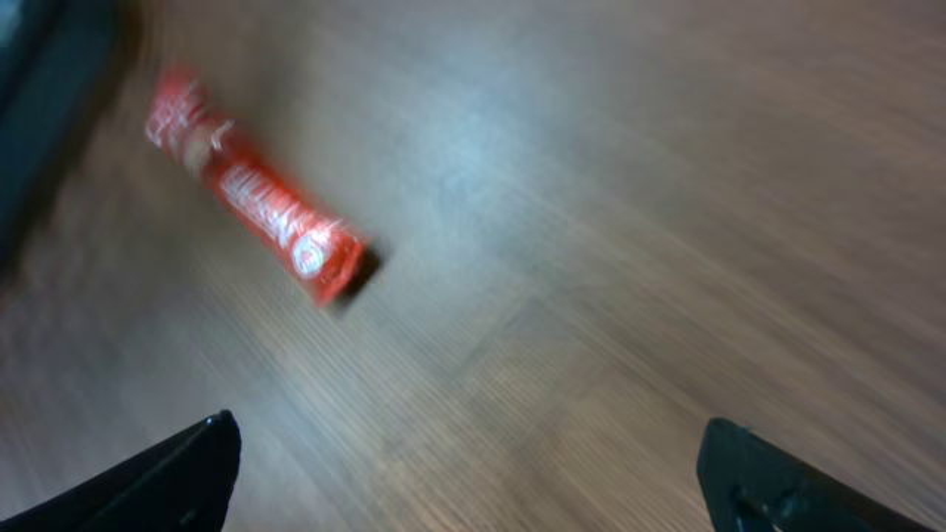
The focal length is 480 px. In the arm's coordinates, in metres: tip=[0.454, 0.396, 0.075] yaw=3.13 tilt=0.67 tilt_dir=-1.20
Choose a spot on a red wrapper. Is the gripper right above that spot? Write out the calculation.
Red wrapper: at (317, 244)
Going straight down, the gripper lands at: (536, 402)
Error right in the image ≈ -0.087 m
Error up in the image ≈ 0.061 m
Image right, in the arm's axes = (cos(yaw), sin(yaw)) = (cos(3.13), sin(3.13)) = (-1.000, 0.012)
Image up, in the arm's axes = (-sin(yaw), cos(yaw)) = (-0.012, -1.000)
Move = error right × image right + error up × image up = -0.087 × (-1.000, 0.012) + 0.061 × (-0.012, -1.000) = (0.086, -0.062) m
Goal = tip + move = (0.454, 0.396) + (0.086, -0.062) = (0.540, 0.334) m
Length of the move = √(0.086² + (-0.062)²) = 0.106 m
Lined up (within 0.02 m)? 0.106 ≥ 0.02, so no
